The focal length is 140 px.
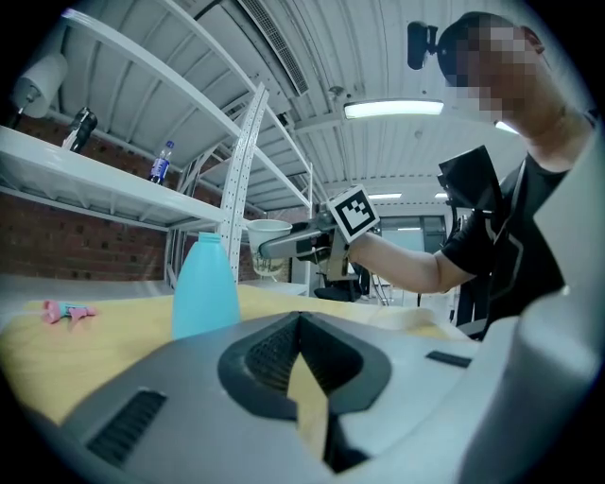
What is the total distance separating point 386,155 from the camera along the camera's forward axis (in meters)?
2.310

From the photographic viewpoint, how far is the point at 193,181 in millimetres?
854

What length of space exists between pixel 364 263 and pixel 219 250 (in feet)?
0.796

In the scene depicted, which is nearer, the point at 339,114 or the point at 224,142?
the point at 224,142

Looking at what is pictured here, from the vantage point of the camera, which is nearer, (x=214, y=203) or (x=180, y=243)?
(x=180, y=243)

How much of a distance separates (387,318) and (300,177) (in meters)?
2.920

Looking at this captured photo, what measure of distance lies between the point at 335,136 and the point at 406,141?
127.3 centimetres

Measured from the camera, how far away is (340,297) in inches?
65.27

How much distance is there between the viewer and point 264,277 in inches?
65.58

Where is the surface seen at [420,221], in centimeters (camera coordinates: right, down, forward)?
(423.0, -71.4, 423.3)

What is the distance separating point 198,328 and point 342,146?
2926 millimetres

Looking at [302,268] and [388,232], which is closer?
[302,268]

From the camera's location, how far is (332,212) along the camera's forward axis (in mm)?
197

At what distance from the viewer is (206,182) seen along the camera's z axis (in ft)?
3.161

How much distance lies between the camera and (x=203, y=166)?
98.8 cm

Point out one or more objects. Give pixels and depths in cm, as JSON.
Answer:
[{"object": "bottle", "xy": [206, 283], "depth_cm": 12.7}]

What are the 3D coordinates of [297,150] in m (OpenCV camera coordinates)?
(-0.042, -0.837, 1.185)

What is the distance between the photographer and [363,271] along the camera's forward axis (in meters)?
1.711
